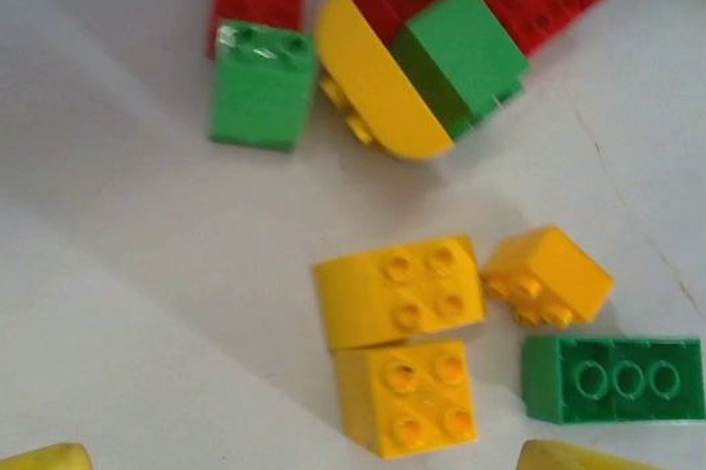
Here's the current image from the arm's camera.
**For someone opposite the camera, to bring the yellow brick at column 406, row 401 closer to the green brick at column 582, row 380, should I say move it to your left or right?**
left

**Which way should the gripper drift, left or right, to bump into the green brick at column 582, row 380?**
right

**Starting your eye at the yellow brick at column 406, row 401 in the image and moving it to the yellow-orange lego at column 540, row 273, does your gaze move left or right?**
right

